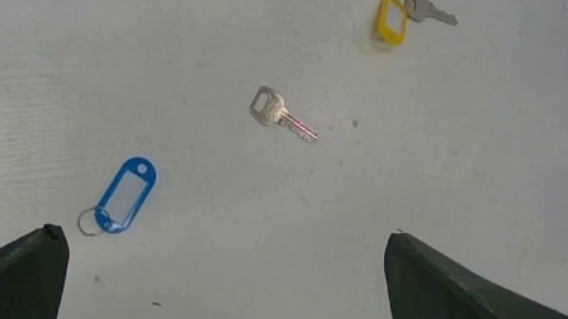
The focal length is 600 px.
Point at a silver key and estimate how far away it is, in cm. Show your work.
Pixel: (267, 109)
Endpoints: (255, 98), (316, 139)
Span in pixels = sqrt((316 - 255)^2 + (139 - 98)^2) = 73 px
True span: about 5.1 cm
Distance from the camera = focal length * true span / span in pixels = 600 * 5.1 / 73 = 41.9 cm
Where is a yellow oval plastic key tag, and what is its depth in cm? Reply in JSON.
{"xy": [390, 21], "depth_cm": 42.7}
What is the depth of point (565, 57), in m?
0.52
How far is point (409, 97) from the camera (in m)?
0.44
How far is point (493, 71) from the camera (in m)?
0.48
